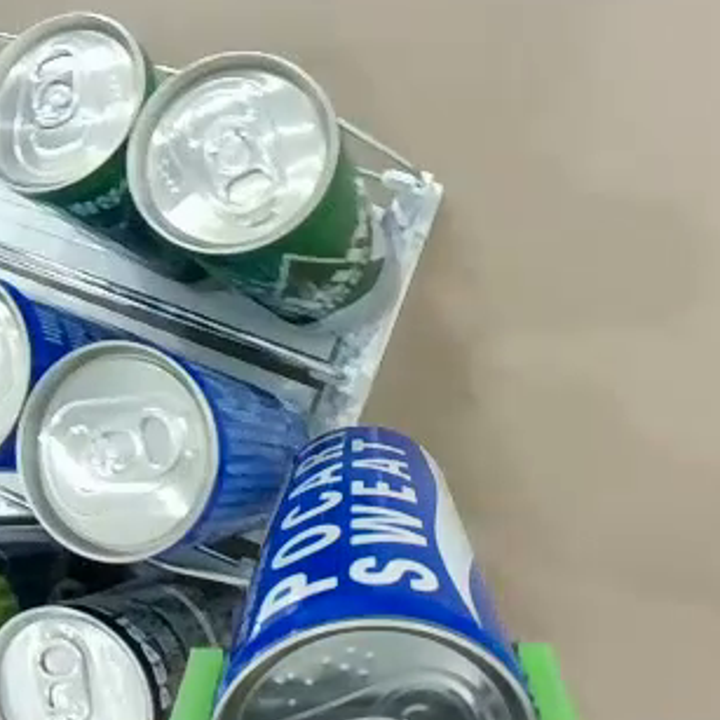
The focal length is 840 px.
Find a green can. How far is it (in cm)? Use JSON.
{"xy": [240, 170], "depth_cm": 19.4}
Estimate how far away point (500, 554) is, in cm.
32.2
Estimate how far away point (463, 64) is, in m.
0.333
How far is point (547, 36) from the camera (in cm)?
33.0
